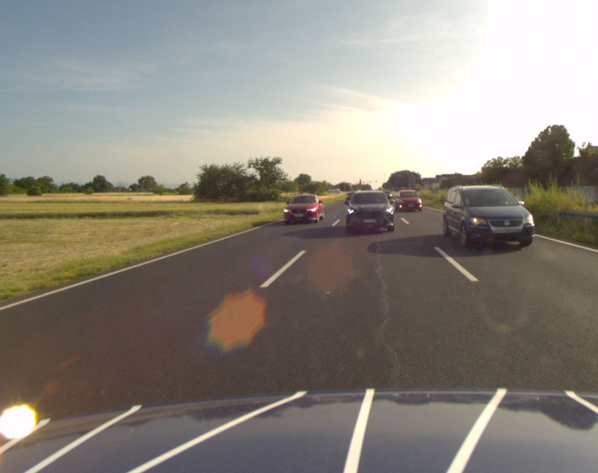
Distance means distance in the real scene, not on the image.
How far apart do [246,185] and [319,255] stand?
6533cm

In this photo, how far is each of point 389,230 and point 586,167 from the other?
4593 centimetres

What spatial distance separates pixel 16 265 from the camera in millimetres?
16115

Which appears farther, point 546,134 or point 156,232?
point 546,134

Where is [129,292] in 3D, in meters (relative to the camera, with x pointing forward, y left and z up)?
(7.97, 2.97, -0.97)

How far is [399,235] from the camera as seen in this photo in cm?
1369

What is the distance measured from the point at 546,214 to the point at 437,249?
6.14 meters

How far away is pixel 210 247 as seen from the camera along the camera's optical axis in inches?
540

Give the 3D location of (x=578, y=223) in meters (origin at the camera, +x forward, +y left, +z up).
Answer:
(12.07, -9.75, 0.37)

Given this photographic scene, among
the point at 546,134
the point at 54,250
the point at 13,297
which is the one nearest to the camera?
the point at 13,297

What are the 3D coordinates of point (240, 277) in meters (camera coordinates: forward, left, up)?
(8.43, 1.10, -0.81)

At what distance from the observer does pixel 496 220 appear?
34.8 ft

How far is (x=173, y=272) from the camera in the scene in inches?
379

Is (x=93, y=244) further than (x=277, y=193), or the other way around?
(x=277, y=193)

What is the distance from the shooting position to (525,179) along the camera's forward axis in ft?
178

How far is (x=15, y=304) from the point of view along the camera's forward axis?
7.60 meters

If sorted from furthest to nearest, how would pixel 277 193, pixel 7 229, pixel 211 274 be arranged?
pixel 277 193
pixel 7 229
pixel 211 274

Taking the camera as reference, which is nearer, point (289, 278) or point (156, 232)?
point (289, 278)

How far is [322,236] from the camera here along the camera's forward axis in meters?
15.1

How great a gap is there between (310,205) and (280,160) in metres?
54.8

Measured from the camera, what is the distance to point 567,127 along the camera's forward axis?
4942 centimetres

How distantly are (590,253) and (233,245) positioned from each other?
34.3ft

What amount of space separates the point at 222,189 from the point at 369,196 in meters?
62.7
